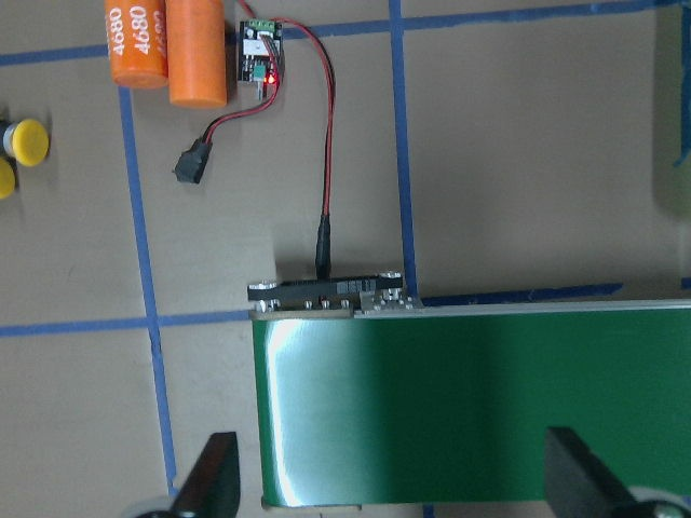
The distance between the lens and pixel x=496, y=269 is 443 mm.
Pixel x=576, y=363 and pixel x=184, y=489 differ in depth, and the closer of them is pixel x=184, y=489.
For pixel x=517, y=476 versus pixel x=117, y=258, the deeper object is pixel x=117, y=258.
